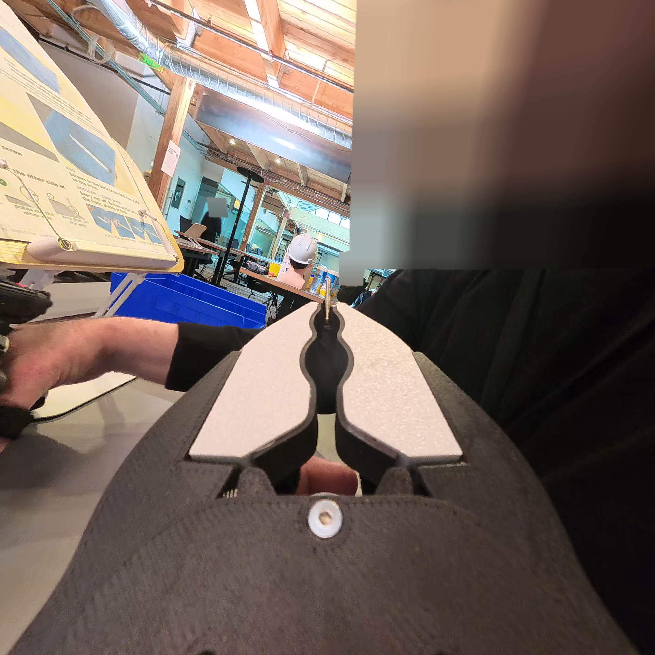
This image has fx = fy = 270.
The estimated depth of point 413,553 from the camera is 2 inches.
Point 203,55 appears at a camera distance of 138 inches.
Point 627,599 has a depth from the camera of 6 inches.
